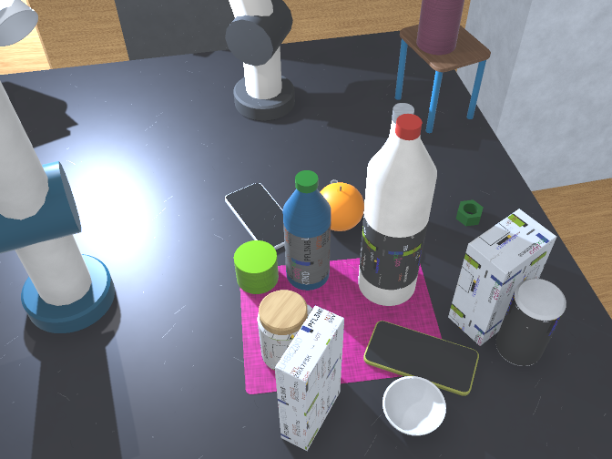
> So how far is the spot at [319, 300] from the bottle @ [396, 215]? Answer in centimetres. No need to be exact. Return JSON.
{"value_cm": 22}
> From where the camera sits, does the bottle @ [396, 215] lie nearer than the phone @ [259, 214]? Return JSON.
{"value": true}
> Let me check the distance from the phone @ [259, 214] to the spot at [256, 224]. Answer in centimetres. No need to be exact. Return JSON.
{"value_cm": 2}
> When you look at this picture and think about how far things are from the camera, which would you say is nearer, the spot at [256, 224] or the can @ [530, 321]? Return JSON.
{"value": "can @ [530, 321]"}
> How much is the distance from the can @ [530, 321] to the spot at [235, 87]? Answer in centimetres. No need to be exact. Return JSON.
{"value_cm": 73}
